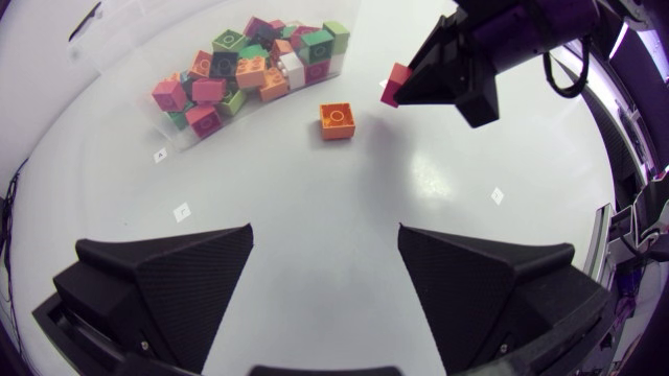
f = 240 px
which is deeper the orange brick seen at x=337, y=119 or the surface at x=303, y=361 The orange brick seen at x=337, y=119
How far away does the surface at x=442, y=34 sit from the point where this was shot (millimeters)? 165 millimeters
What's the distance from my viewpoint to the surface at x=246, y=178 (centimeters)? 22.3 centimeters
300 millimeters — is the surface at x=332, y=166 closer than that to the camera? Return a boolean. True
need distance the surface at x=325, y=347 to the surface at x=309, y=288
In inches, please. 2.2 inches
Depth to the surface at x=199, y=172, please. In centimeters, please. 22.4 centimeters
